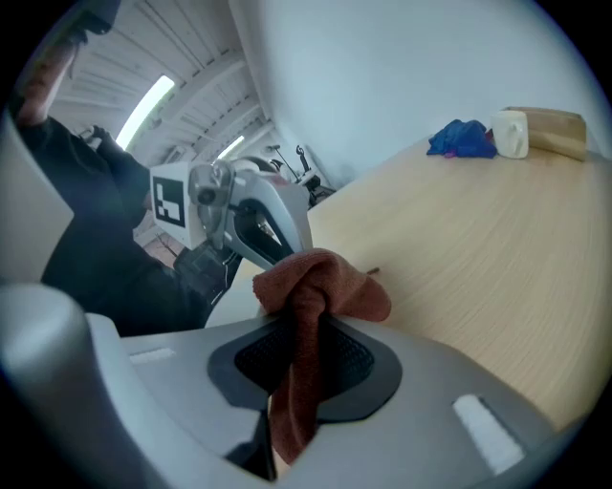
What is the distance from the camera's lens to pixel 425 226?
17.9 centimetres

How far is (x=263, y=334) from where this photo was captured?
2.68 inches

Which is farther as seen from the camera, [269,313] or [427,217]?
[427,217]

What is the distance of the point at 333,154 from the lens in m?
1.799

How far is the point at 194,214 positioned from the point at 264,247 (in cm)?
8.7

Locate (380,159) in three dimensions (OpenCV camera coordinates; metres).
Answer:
(0.584, -0.670, 1.001)

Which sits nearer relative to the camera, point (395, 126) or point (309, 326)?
point (309, 326)

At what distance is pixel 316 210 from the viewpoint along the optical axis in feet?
1.567

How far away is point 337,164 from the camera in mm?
1974

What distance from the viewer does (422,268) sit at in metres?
0.145

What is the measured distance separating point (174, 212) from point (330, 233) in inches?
11.05

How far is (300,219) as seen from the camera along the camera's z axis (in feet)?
0.432

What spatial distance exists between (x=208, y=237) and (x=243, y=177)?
0.091 meters

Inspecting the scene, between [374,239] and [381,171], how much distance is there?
32.1 cm

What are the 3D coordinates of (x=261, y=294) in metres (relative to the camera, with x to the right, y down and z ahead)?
(-0.033, 0.037, 0.096)

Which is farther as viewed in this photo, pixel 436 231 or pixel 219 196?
pixel 436 231

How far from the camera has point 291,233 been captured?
129 mm

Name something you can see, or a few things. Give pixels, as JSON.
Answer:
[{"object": "brown paper bag", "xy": [549, 127]}]
